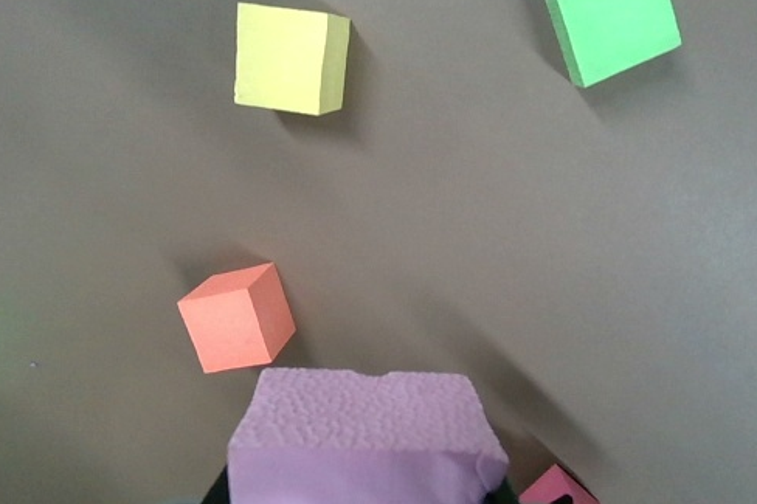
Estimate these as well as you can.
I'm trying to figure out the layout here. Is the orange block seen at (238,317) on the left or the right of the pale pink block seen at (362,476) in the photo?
left
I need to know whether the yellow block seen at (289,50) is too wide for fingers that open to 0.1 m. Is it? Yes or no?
no
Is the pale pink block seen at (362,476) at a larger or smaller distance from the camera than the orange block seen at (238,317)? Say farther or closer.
closer
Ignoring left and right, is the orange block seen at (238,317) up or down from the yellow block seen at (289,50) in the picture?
down
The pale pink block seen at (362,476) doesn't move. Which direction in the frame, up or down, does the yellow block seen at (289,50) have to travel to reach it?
down
